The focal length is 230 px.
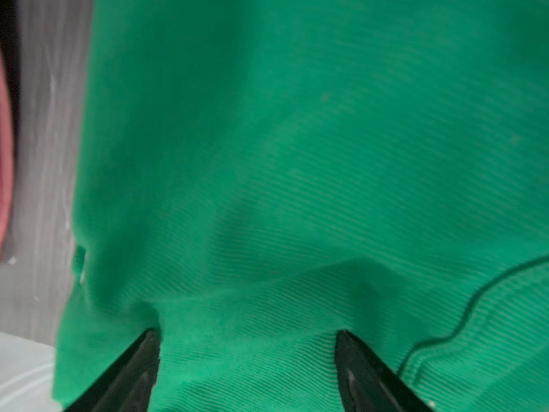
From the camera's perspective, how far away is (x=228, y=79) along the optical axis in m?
0.06

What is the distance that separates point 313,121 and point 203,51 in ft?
0.11

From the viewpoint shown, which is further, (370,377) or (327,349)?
(327,349)

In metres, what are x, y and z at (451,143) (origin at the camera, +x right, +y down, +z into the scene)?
(0.047, -0.016, 0.066)

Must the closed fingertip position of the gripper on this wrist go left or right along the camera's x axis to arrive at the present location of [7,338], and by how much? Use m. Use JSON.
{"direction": "left", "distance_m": 0.169}

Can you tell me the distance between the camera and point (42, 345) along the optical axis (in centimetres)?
13.2

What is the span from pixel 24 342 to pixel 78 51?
6.86 inches

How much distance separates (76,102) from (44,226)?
0.199ft

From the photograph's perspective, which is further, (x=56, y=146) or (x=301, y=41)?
(x=56, y=146)

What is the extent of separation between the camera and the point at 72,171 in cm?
8.5

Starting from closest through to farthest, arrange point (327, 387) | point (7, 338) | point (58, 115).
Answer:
point (58, 115) < point (327, 387) < point (7, 338)

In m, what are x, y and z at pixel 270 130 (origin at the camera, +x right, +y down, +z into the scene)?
(-0.002, -0.020, 0.066)

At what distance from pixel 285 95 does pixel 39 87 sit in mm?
87

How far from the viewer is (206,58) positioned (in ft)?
0.20

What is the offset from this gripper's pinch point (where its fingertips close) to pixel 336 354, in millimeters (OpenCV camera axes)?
(32, 4, -1)

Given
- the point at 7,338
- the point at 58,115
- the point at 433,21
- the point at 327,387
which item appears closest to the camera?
the point at 433,21

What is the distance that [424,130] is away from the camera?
2.59 inches

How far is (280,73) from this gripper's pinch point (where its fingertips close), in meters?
0.09

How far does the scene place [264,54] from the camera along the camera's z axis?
0.06 metres

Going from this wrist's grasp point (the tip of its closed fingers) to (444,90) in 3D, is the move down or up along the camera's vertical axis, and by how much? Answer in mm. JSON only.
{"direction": "up", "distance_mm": 78}

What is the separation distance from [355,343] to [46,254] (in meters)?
0.14

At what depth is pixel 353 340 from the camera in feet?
0.28

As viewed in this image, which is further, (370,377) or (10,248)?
(10,248)

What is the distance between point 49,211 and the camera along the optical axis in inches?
3.72

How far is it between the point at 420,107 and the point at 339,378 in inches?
3.67

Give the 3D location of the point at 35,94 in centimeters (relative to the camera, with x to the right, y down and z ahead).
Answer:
(-8.6, -3.7, 7.6)

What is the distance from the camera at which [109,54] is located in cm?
6.7
